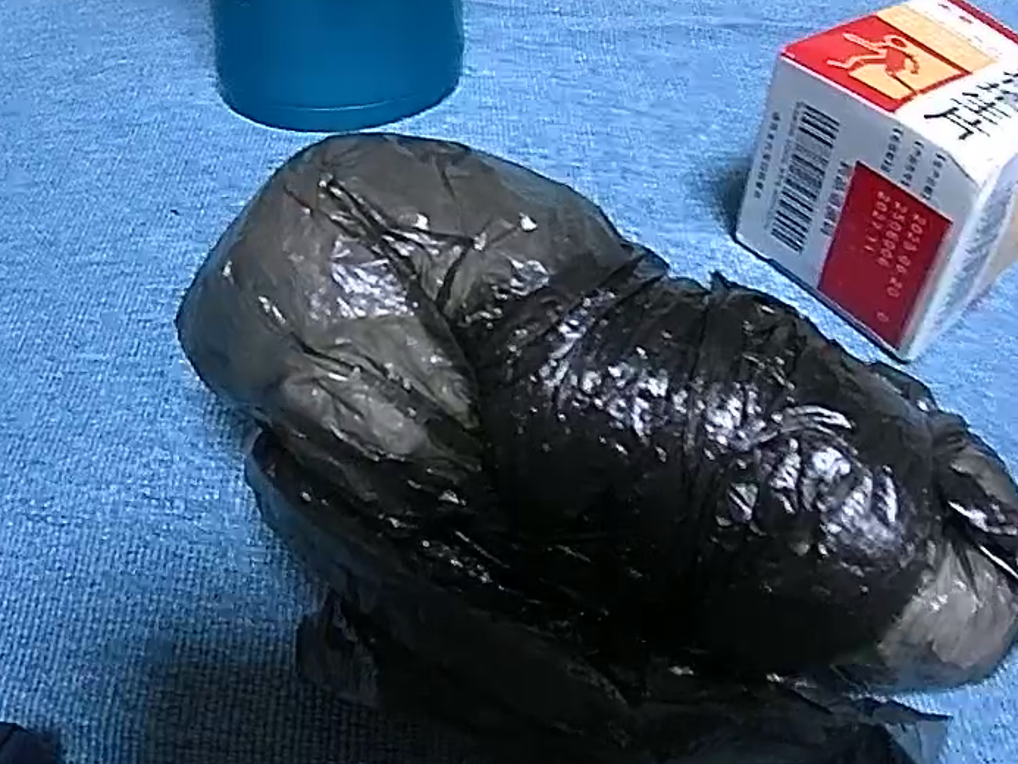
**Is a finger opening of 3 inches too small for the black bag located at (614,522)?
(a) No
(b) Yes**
(a)

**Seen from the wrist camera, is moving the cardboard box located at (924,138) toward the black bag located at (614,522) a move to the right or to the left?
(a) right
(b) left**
(b)

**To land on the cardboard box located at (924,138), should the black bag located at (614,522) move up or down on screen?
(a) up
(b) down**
(a)

